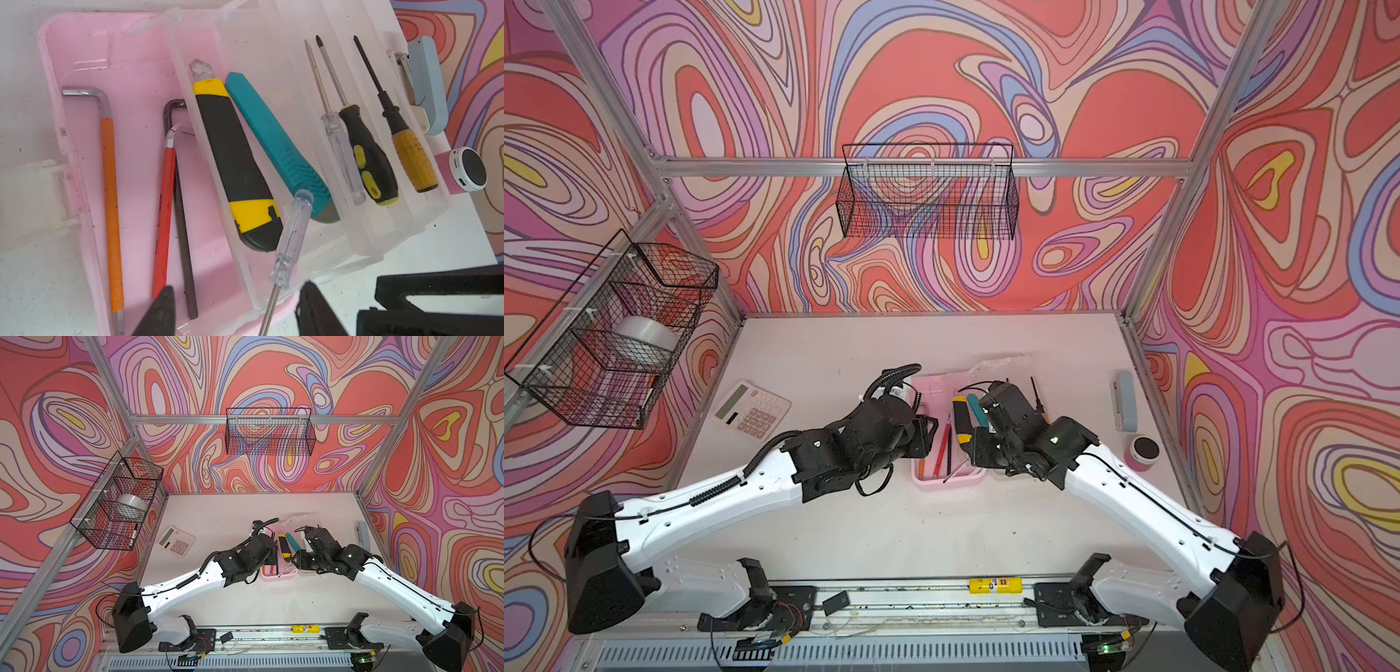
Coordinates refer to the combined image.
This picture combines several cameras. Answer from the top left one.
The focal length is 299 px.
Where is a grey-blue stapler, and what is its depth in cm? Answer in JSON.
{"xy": [427, 79], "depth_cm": 47.7}
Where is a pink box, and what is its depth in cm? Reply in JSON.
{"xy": [138, 79], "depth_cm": 32.4}
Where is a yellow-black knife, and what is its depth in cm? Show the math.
Location: (233, 148)
Edges: (196, 60), (269, 252)
Apparent size = √((269 − 196)² + (252 − 60)²) = 205 px
True size ≈ 16.3 cm
Distance = focal length × true size / apparent size = 299 × 16.3 / 205 = 23.8 cm
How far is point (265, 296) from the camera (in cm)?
21.2
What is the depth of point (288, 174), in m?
0.26
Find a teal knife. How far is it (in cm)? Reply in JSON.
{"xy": [271, 135], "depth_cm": 26.7}
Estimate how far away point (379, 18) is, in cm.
57.7
